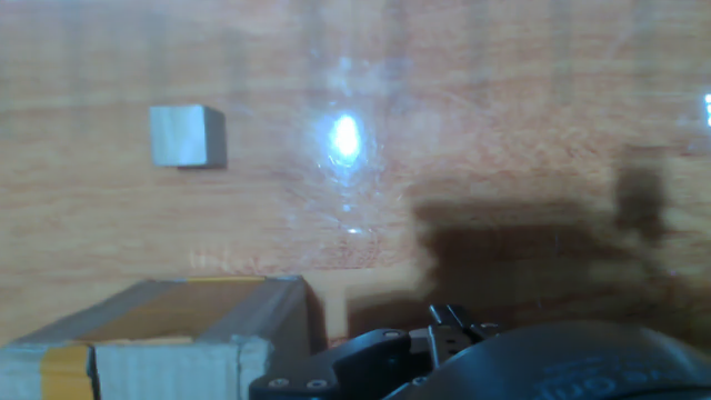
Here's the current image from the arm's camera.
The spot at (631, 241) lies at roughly 11 in from the camera.
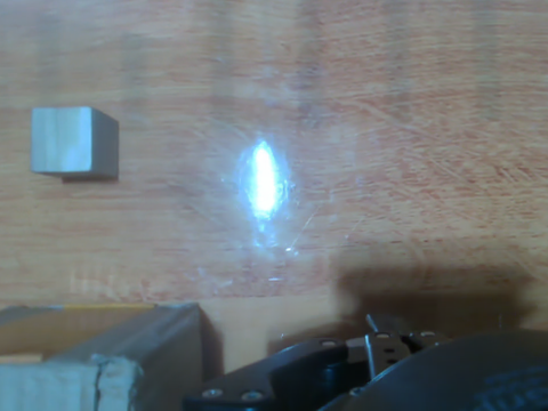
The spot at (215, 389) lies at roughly 4 in from the camera.
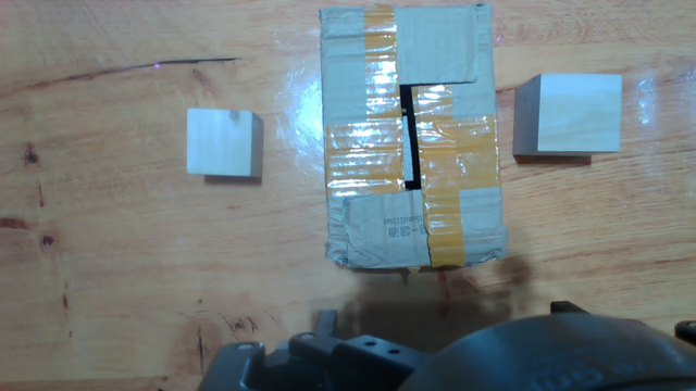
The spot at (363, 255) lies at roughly 12 in from the camera.
